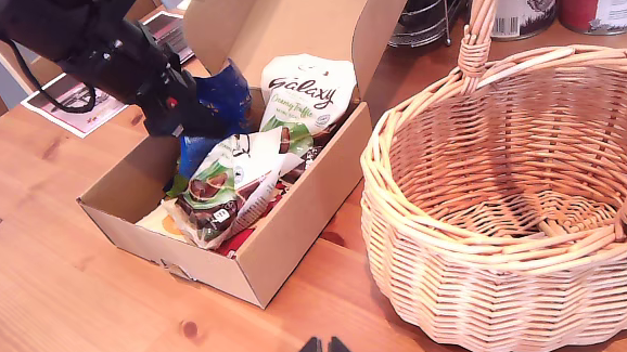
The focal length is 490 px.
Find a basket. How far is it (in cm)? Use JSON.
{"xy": [510, 200], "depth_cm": 40.4}
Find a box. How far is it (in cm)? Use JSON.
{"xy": [250, 25], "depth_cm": 55.0}
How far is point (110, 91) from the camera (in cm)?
39.8
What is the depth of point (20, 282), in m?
0.507
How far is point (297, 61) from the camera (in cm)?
49.2
